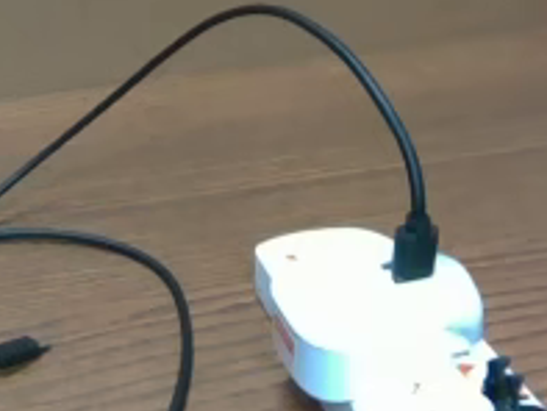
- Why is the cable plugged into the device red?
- It isn't red; it's black.
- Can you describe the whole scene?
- A white, rounded device sits on a brown wood-grain surface with a black cable plugged into its top. The cable arches up and away to the left, and another stretch of black cable curves along the left side. A black connector end lies at the left edge, and a dark object is partly visible in the lower right corner.
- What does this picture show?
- It shows a black cable plugged into a white, rounded device on a brown wood-grain surface.
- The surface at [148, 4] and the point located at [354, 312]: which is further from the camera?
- the surface at [148, 4]
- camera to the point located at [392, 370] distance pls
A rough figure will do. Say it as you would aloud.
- thirty-three centimetres
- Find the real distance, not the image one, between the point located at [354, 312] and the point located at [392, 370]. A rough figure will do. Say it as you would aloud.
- two centimetres
